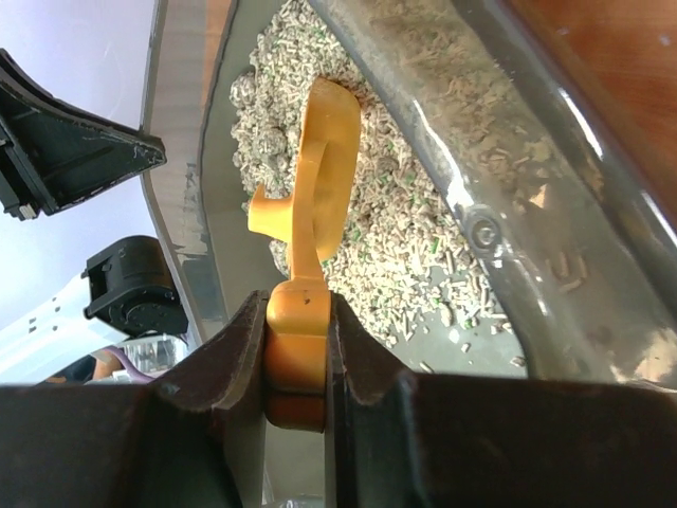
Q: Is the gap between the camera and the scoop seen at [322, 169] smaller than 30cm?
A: yes
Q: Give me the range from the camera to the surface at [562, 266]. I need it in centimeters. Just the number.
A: 9.9
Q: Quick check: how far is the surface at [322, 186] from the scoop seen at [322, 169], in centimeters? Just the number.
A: 0.8
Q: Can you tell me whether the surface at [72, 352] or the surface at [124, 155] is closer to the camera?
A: surface at [124, 155]
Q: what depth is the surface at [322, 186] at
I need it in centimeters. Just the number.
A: 21.6
